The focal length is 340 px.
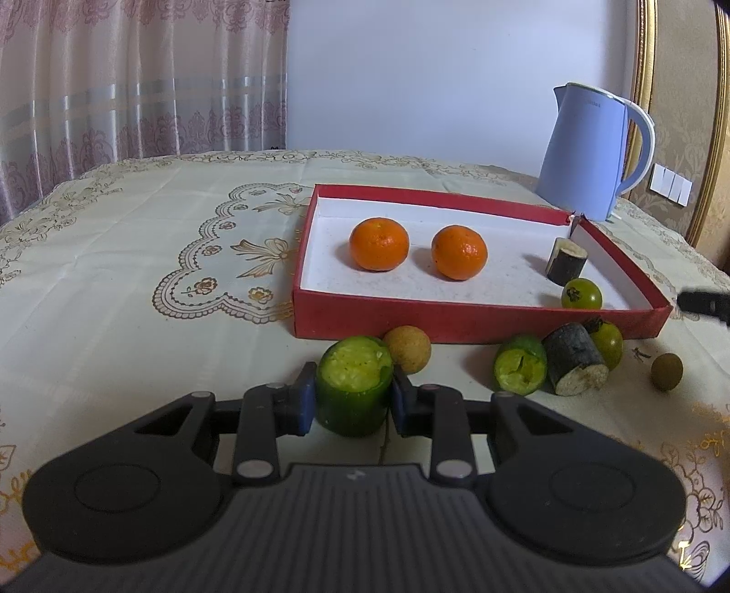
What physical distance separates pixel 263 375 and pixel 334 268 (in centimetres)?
11.5

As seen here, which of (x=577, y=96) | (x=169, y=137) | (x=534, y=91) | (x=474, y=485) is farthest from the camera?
(x=534, y=91)

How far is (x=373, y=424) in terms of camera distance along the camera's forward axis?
13.6 cm

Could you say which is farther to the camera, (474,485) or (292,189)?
(292,189)

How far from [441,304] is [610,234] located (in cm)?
46.0

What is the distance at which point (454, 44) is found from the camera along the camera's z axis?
0.89 m

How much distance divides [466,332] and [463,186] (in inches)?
14.68

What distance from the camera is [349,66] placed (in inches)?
41.46

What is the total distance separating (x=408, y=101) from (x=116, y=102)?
3.068ft

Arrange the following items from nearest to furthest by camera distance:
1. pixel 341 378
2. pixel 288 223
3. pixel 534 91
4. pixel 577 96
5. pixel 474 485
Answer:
pixel 474 485
pixel 341 378
pixel 288 223
pixel 577 96
pixel 534 91

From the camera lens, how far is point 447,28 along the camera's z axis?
33.99 inches

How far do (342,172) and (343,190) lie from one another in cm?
18.4

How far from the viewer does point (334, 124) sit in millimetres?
1194

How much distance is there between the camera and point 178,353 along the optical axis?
176 mm

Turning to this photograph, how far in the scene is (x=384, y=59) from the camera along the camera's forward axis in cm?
100.3

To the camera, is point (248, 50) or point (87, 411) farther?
point (248, 50)

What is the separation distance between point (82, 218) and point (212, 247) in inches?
9.20

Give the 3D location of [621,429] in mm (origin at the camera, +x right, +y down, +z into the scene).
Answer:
(161, 85, 145)

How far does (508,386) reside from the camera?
167 mm

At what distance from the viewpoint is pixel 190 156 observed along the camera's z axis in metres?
0.57

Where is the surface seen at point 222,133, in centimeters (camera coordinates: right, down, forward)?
(-46.6, -54.5, 103.9)

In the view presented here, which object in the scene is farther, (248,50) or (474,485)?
(248,50)

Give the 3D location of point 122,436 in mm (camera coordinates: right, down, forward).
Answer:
(-55, 35, 61)
